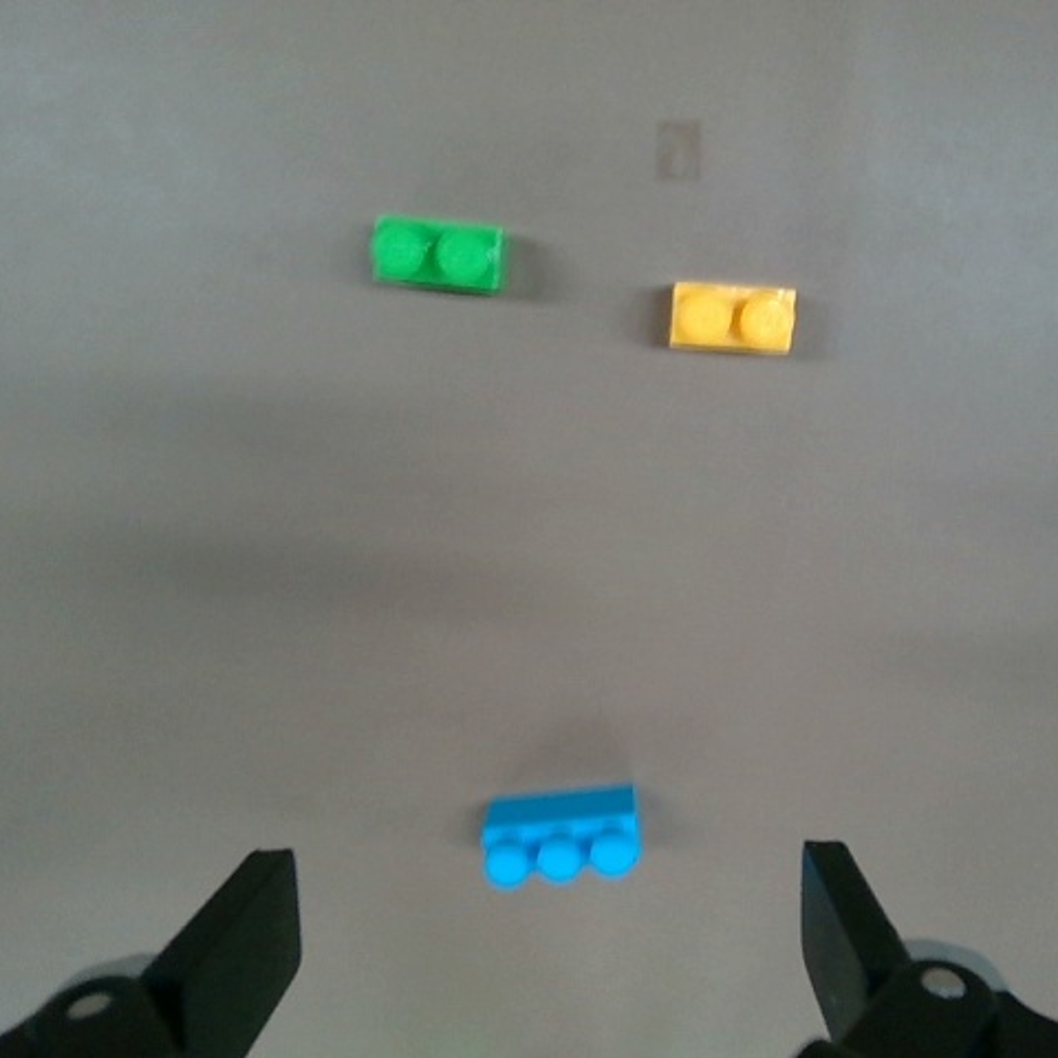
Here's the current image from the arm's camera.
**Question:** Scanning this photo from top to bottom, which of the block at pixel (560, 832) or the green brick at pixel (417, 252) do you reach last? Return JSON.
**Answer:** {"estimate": "the block"}

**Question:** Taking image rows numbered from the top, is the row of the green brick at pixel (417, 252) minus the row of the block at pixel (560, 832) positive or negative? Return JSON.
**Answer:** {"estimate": "negative"}

